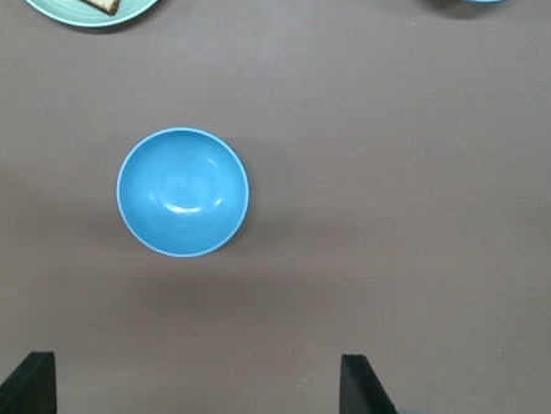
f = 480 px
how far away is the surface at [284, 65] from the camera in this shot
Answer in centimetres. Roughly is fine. About 52 centimetres from the camera.
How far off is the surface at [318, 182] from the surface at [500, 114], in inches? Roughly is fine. They're about 8 inches apart.
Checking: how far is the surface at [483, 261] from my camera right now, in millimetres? Looks like 586 millimetres.
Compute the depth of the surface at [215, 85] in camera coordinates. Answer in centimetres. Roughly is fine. Estimated at 52 centimetres.
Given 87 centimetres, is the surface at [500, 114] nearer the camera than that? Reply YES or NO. YES.
